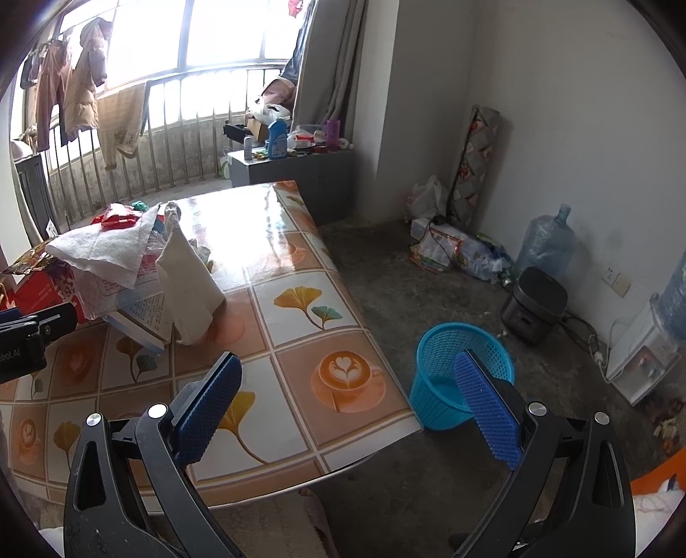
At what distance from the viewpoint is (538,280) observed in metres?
0.858

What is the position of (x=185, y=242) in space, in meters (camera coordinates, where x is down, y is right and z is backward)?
(-0.036, -0.148, -0.199)

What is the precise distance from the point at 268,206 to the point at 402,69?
42.25 inches

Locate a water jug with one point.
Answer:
(545,245)

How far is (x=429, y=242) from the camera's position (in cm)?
121.9

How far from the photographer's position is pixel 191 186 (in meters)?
1.830

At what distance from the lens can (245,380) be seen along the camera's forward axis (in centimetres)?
19.6

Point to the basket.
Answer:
(450,384)

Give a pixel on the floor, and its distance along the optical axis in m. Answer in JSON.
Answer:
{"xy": [429, 292], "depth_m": 1.043}

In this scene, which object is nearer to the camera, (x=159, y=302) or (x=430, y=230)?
(x=159, y=302)

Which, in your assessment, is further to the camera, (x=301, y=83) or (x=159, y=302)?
(x=301, y=83)

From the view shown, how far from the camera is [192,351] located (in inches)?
8.21

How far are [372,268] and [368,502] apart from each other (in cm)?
88.9

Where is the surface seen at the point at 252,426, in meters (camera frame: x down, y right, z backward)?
(0.106, -0.074, -0.165)

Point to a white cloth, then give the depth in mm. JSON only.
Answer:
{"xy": [189, 283], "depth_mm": 204}

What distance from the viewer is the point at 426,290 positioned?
1.051 metres

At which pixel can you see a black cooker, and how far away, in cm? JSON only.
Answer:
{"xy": [536, 301], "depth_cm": 76.7}

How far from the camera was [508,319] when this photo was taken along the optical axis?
35.01 inches

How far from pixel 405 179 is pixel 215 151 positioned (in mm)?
1703

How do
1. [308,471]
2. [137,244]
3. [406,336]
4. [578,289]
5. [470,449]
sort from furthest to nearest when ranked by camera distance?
[578,289]
[406,336]
[470,449]
[137,244]
[308,471]

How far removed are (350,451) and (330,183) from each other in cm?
126.6

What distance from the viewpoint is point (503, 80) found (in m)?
0.925
